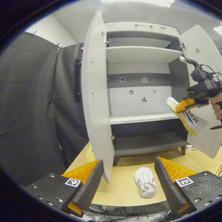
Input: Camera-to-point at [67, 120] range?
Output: About 0.85 m.
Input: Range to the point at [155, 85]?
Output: About 0.66 m.
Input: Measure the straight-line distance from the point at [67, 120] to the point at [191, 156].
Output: About 1.04 m.
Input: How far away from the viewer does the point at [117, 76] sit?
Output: About 0.67 m.
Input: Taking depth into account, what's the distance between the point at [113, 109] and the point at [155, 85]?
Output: About 0.38 m.
